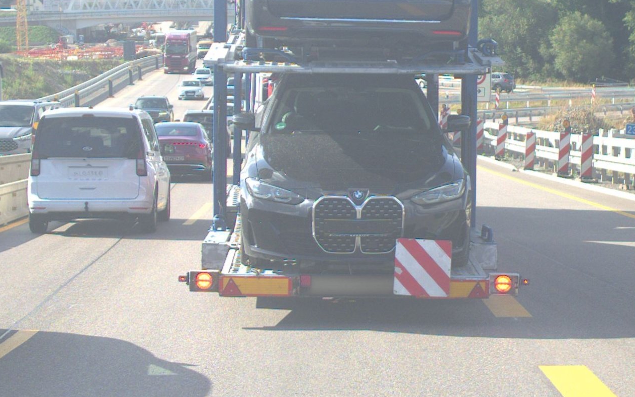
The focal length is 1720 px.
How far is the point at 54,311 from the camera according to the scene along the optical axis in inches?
574

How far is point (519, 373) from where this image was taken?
11.0m

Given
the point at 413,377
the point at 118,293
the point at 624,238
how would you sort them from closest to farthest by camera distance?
the point at 413,377 < the point at 118,293 < the point at 624,238

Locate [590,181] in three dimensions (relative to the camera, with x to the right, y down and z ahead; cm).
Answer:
(658, -41, 4154)

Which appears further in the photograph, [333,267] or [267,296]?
[333,267]

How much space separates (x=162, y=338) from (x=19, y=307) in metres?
2.68

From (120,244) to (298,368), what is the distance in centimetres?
1167

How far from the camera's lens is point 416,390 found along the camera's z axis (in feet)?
33.6

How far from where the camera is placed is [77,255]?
2076cm

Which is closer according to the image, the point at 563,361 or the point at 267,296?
the point at 563,361

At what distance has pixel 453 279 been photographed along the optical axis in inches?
504

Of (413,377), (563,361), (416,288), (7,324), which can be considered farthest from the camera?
(7,324)

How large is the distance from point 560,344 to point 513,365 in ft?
3.49

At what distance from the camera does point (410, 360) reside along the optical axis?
456 inches

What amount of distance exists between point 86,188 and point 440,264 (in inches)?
467

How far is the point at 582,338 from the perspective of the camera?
41.7 ft

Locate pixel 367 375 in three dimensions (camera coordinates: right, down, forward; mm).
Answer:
(312, 1091, 10727)

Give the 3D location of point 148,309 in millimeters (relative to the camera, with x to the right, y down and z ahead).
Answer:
(-1443, 940, 14704)

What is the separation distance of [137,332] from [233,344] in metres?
0.93

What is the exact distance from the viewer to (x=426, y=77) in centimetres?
1372

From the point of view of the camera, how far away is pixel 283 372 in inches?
429

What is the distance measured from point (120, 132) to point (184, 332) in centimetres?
1131
